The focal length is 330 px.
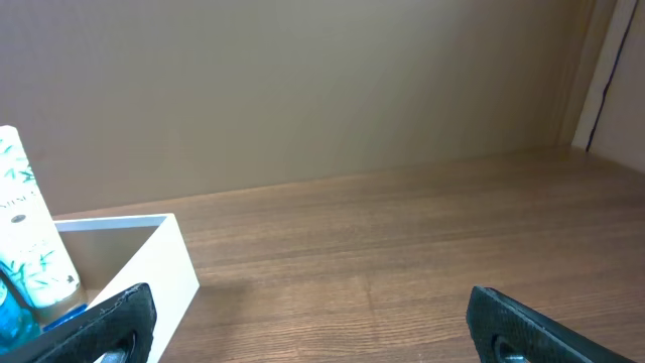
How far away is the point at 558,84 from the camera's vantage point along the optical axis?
1.971 feet

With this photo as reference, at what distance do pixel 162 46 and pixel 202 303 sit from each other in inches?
15.65

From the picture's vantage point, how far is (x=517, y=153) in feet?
2.11

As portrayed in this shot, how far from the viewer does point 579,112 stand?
0.63m

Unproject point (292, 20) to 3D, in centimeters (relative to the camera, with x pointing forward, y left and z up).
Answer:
(51.7, 4.2, 25.3)

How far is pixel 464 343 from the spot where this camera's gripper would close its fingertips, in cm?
25.3

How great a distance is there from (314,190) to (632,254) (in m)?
0.43

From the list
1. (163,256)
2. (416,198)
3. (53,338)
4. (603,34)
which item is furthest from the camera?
(603,34)

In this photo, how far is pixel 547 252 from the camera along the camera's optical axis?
1.237 ft

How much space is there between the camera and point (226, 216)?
54.2 centimetres

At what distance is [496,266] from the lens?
1.200ft

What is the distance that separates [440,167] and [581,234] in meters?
0.25

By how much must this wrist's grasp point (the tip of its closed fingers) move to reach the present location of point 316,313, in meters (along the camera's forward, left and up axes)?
(0.240, 0.002, -0.101)

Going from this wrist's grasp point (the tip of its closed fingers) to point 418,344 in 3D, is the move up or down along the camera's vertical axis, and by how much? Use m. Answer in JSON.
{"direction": "down", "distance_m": 0.111}

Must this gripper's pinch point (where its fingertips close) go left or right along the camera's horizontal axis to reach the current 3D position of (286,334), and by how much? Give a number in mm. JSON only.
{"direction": "left", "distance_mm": 31}

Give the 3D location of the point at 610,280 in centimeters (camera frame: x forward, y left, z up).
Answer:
(33.1, -29.7, -10.2)

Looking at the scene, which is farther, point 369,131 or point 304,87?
point 369,131

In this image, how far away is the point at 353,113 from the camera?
590 millimetres

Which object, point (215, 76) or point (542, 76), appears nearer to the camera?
point (215, 76)

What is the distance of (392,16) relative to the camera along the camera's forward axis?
528 millimetres

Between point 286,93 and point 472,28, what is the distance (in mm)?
331

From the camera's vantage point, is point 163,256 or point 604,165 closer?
point 163,256

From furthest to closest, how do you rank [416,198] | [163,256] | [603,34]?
[603,34]
[416,198]
[163,256]

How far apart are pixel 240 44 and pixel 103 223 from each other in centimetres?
33.2

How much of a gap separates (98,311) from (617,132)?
76.1cm

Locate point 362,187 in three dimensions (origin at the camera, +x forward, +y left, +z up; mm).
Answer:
(584, -76, -12)

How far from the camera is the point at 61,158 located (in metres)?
0.58
